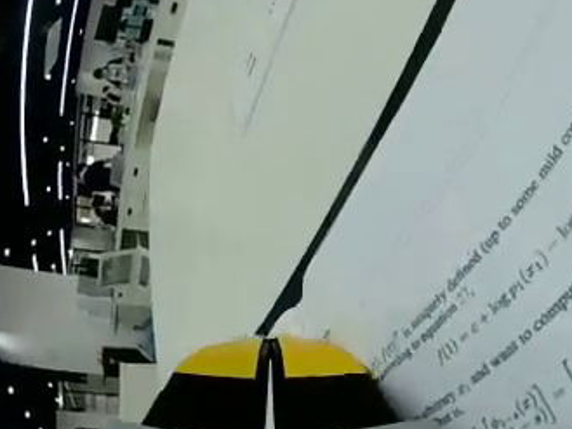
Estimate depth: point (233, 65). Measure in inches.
Estimated at 10.5 inches.
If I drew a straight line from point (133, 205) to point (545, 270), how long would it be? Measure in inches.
Somewhere around 106.8 inches.
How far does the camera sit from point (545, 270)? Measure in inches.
It's roughly 2.0 inches from the lens.
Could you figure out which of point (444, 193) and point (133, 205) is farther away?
Point (133, 205) sits farther back.
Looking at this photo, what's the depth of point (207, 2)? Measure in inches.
Approximately 16.4 inches.
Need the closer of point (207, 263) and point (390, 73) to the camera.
Point (390, 73), by the look of it.
